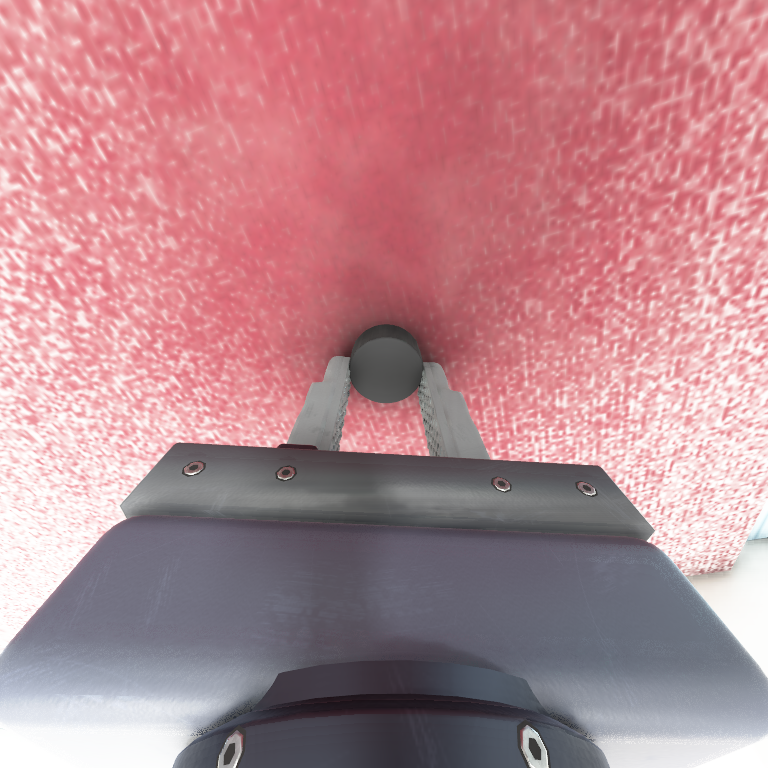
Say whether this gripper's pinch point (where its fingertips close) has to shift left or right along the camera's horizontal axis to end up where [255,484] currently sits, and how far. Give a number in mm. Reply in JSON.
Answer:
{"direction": "left", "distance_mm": 29}

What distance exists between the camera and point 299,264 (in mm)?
146

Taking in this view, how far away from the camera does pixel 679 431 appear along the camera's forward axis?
0.197 m

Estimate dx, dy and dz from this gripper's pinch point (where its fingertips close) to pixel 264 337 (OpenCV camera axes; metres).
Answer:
(-0.066, -0.021, 0.001)

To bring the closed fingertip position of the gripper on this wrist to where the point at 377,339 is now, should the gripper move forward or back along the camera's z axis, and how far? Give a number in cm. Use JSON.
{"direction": "back", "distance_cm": 1.9}

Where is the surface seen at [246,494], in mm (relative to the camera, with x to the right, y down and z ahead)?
(-29, 23, 64)

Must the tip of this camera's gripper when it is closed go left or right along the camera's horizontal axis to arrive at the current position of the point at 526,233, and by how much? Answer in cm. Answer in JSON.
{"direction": "right", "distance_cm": 6.5}

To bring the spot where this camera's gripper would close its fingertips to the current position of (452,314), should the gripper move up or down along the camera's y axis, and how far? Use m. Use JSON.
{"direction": "up", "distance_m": 0.032}

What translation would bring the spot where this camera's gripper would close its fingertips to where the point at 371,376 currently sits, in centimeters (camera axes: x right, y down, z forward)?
(-0.7, 0.1, -1.0)

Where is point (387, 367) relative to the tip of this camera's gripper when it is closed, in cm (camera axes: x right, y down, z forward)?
(0.1, -0.4, -1.2)

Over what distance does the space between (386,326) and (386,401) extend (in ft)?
0.130

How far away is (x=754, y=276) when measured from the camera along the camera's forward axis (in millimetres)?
149

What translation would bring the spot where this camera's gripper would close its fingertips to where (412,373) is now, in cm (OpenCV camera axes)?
(1.4, -0.1, -1.0)

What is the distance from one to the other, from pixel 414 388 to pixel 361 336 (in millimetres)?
40

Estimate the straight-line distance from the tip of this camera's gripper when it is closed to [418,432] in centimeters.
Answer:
5.5

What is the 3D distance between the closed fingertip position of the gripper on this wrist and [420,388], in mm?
21

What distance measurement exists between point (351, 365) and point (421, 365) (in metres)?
0.035

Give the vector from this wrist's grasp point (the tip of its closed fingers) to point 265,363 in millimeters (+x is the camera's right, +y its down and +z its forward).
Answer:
(-69, -7, 9)

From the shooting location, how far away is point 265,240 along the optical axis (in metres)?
0.141

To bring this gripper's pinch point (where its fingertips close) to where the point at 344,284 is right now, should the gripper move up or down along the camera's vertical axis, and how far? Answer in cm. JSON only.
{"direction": "up", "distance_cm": 4.5}
